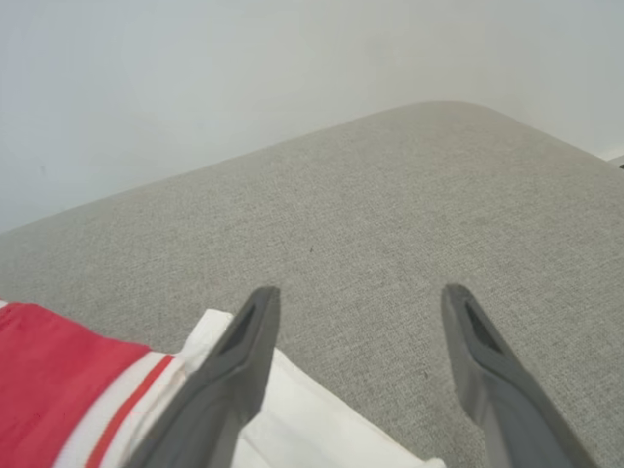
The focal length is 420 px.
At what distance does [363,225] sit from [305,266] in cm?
4.5

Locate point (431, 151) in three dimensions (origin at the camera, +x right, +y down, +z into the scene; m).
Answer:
(0.092, -0.064, 0.316)

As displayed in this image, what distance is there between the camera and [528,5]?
50.8 cm

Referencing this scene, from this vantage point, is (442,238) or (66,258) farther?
(66,258)

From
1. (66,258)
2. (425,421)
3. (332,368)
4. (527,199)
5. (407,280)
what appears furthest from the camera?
(66,258)

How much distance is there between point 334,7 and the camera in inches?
18.51

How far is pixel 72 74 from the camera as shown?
0.458m

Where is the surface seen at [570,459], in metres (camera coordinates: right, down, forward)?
(0.039, 0.034, 0.056)

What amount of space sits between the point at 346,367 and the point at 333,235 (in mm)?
92

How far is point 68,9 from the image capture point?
42.8 centimetres

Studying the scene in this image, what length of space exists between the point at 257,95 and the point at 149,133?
12.7cm

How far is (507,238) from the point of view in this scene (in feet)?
0.703

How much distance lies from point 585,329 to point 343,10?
0.433m

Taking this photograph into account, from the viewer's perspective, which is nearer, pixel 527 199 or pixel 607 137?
pixel 527 199

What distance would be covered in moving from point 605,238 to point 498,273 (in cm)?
6.4

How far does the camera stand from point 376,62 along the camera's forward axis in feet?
1.677

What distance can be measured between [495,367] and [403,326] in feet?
0.354

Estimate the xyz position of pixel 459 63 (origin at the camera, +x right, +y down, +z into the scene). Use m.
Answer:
(0.192, -0.222, 0.531)

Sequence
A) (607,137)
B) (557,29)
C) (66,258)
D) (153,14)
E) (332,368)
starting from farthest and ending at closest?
1. (607,137)
2. (557,29)
3. (153,14)
4. (66,258)
5. (332,368)

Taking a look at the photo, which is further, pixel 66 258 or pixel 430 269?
pixel 66 258

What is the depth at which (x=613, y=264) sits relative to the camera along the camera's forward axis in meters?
0.184

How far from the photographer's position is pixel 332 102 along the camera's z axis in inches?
20.80

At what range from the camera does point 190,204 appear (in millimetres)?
325
